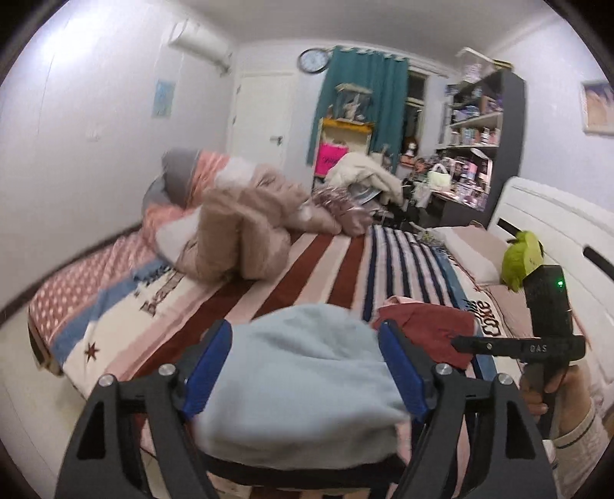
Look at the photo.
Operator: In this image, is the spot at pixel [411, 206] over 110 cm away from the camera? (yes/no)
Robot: yes
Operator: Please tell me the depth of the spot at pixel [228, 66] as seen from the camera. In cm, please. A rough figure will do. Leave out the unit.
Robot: 235
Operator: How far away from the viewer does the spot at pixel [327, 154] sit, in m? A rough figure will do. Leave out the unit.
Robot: 2.60
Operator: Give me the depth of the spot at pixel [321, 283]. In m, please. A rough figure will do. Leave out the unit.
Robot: 0.74
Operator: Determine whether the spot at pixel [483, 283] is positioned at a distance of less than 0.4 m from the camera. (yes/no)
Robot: no
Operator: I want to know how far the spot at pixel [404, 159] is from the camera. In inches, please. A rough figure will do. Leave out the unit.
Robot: 106
